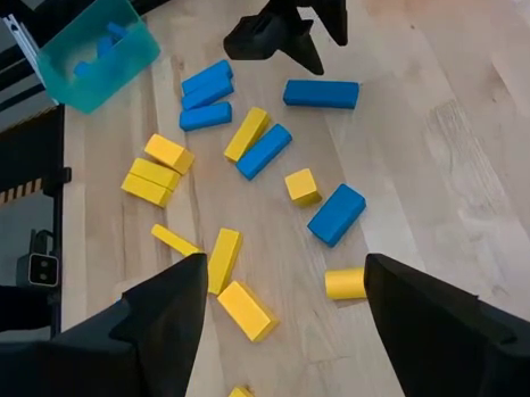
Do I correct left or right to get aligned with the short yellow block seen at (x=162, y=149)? Left
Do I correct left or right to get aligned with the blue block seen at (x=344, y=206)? Right
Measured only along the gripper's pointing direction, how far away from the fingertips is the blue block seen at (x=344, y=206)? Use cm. 26.0 cm
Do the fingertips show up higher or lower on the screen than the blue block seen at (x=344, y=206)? Lower
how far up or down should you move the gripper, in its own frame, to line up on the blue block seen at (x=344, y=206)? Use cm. Down: 8.1 cm
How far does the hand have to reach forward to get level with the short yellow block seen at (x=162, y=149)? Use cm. 39.1 cm
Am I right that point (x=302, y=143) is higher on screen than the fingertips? Yes
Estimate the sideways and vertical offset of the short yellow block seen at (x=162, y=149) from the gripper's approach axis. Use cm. Left: 13.8 cm, down: 5.1 cm
